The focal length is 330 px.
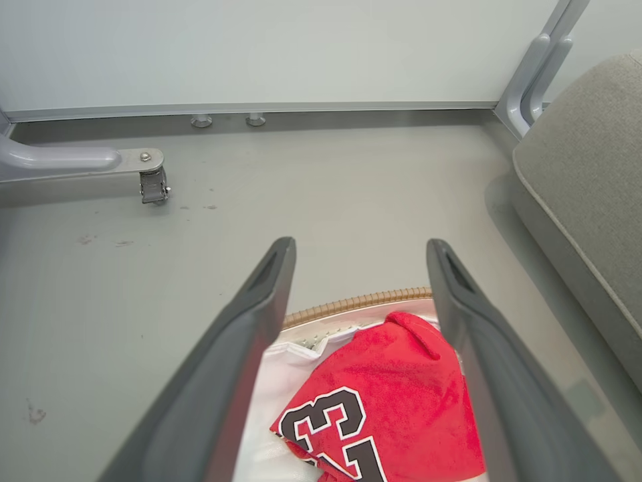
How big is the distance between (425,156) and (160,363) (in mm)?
605

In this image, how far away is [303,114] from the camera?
72.8 centimetres

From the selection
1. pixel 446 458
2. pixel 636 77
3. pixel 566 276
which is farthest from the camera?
pixel 566 276

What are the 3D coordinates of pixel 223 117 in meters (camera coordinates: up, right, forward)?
(0.257, -0.198, 0.688)

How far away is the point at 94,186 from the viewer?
0.553 m

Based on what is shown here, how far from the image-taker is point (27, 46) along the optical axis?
0.447 m

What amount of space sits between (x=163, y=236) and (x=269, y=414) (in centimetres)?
31.6

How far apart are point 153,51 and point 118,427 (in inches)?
19.56

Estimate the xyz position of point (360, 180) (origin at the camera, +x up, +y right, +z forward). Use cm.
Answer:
(11.9, 8.0, 62.9)

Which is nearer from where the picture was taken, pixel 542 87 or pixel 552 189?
pixel 552 189

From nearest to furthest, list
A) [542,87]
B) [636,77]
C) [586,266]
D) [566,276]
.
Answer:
[636,77] → [586,266] → [566,276] → [542,87]

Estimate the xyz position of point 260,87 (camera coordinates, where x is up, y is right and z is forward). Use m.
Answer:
(0.268, -0.103, 0.572)

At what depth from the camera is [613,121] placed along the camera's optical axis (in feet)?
1.208

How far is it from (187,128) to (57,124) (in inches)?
8.79

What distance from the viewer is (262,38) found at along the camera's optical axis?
0.504 meters

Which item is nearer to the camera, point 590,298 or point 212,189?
point 590,298

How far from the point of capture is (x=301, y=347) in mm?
331

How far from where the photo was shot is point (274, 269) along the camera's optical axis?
9.2 centimetres

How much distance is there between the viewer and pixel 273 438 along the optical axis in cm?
32.7

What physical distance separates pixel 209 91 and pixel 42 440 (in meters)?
0.517

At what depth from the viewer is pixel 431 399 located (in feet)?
0.986

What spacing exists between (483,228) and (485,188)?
115 mm

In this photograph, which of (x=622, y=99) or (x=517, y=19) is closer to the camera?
(x=622, y=99)
